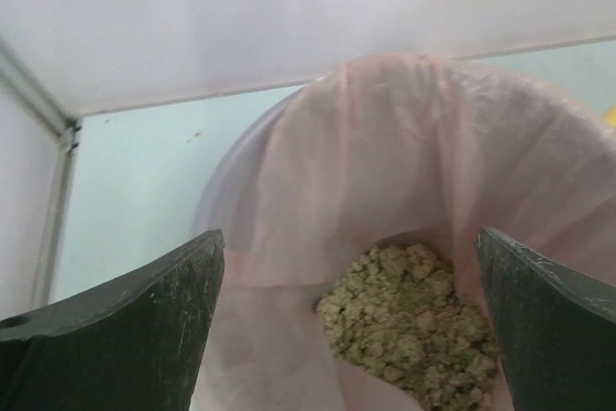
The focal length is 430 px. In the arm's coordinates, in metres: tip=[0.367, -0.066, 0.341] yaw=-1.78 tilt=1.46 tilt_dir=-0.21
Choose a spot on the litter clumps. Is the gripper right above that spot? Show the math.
Litter clumps: at (411, 330)
Going straight down, the gripper lands at: (359, 369)
Gap right in the image ≈ 0.044 m
Gap up in the image ≈ 0.030 m
Image right, in the arm's axes = (cos(yaw), sin(yaw)) = (cos(-1.78), sin(-1.78)) = (-0.208, -0.978)
Image up, in the arm's axes = (-sin(yaw), cos(yaw)) = (0.978, -0.208)
Move = gap right × image right + gap up × image up = 0.044 × (-0.208, -0.978) + 0.030 × (0.978, -0.208) = (0.020, -0.049) m
Target = tip + move = (0.367, -0.066) + (0.020, -0.049) = (0.387, -0.115) m
Length of the move = √(0.020² + (-0.049)²) = 0.053 m
Lined up (within 0.02 m)? 0.053 ≥ 0.02, so no
